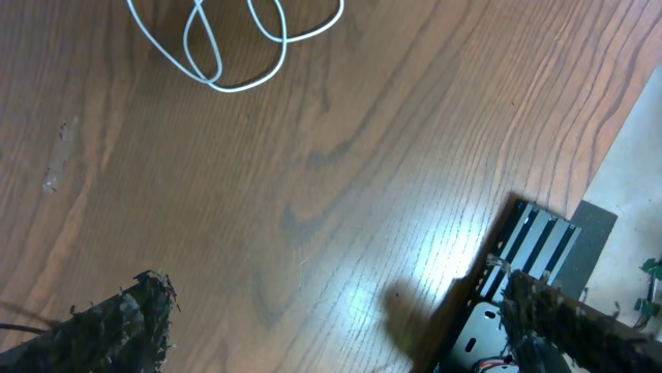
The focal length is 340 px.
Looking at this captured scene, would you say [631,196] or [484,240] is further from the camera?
[631,196]

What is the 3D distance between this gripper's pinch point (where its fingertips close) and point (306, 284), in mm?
263

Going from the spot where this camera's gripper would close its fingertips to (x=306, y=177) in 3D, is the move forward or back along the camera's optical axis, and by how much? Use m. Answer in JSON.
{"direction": "forward", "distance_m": 0.241}

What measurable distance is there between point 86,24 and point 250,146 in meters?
0.196

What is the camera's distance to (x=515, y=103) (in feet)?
1.077

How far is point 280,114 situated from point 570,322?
0.294m

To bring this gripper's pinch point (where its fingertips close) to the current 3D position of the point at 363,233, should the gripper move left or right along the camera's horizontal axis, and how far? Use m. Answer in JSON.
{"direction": "right", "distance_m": 0.036}

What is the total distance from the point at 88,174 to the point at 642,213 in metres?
1.287

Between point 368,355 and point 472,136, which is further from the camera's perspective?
point 368,355

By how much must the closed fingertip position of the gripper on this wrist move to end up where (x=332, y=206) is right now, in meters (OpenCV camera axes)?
(0.005, -0.013, 0.244)

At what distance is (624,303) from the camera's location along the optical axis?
1.011 metres

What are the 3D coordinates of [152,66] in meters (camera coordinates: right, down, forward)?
(-0.171, -0.115, 0.324)

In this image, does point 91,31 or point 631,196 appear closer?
point 91,31

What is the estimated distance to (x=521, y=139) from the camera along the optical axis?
332mm

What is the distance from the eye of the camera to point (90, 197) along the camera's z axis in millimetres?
339

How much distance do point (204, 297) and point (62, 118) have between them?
22.9 centimetres

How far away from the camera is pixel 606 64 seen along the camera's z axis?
1.065 ft

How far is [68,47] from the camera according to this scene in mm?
323

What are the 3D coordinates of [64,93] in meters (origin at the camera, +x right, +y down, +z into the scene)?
(-0.260, -0.090, 0.328)

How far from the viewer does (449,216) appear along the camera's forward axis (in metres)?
0.340

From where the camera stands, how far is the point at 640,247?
97.4cm

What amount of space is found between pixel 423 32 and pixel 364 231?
20.2 centimetres

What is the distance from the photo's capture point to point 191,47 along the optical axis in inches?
12.65

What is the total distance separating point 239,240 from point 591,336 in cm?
31.4

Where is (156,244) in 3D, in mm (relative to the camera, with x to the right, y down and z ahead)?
(-176, 60, 344)
